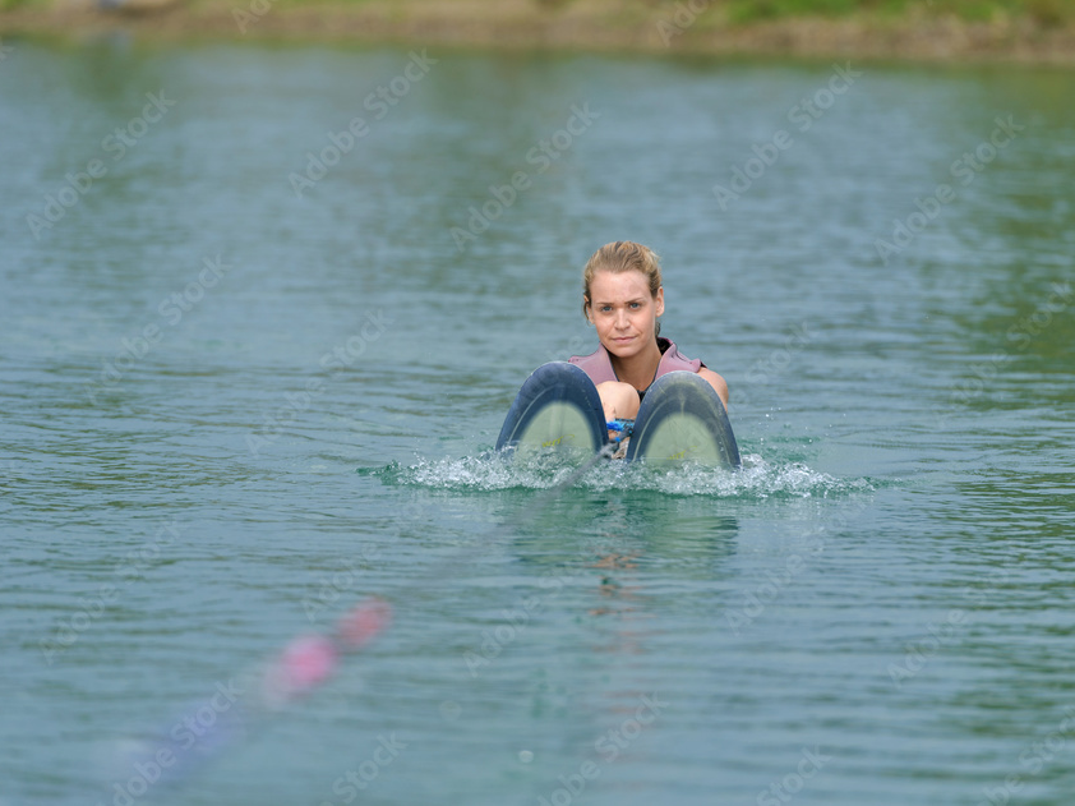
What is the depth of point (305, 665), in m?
14.38
